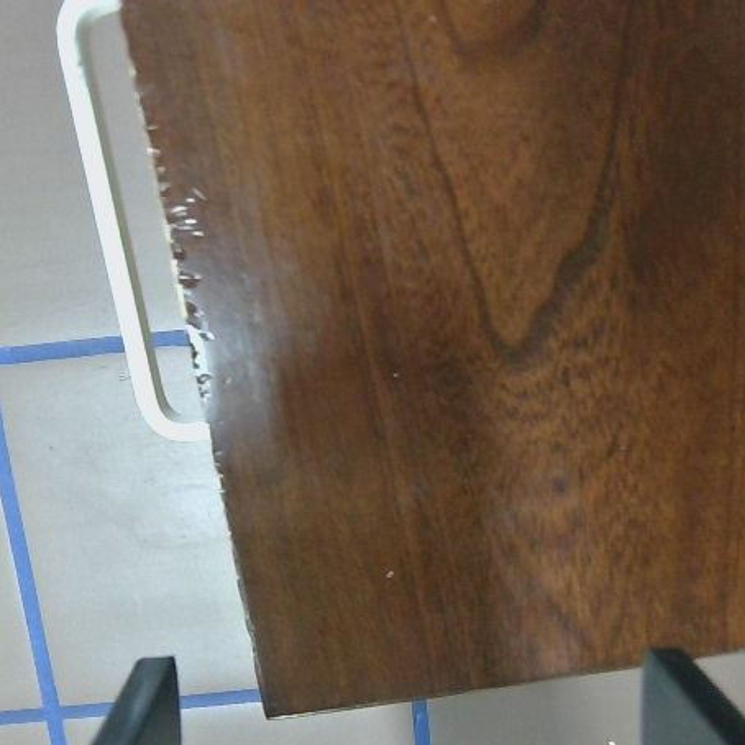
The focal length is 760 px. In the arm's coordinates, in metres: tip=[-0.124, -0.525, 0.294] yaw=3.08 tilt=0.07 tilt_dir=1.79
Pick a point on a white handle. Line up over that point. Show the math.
White handle: at (105, 217)
Spot straight below the gripper: (380, 522)
Error right in the image ≈ -0.098 m
Error up in the image ≈ 0.103 m
Image right, in the arm's axes = (cos(yaw), sin(yaw)) = (cos(3.08), sin(3.08)) = (-0.998, 0.062)
Image up, in the arm's axes = (-sin(yaw), cos(yaw)) = (-0.062, -0.998)
Move = error right · image right + error up · image up = -0.098 · (-0.998, 0.062) + 0.103 · (-0.062, -0.998) = (0.091, -0.109) m
Goal = tip + move = (-0.124, -0.525) + (0.091, -0.109) = (-0.033, -0.634) m
Length of the move = √(0.091² + (-0.109)²) = 0.142 m
Lined up before moving (within 0.02 m)? 0.142 ≥ 0.02, so no
